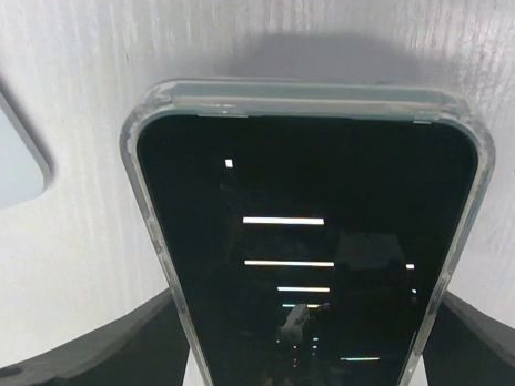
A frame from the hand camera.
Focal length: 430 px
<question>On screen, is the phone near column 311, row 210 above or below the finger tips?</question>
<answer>above</answer>
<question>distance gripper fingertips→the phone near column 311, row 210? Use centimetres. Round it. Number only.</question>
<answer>6</answer>
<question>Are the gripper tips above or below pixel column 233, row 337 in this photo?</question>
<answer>above</answer>
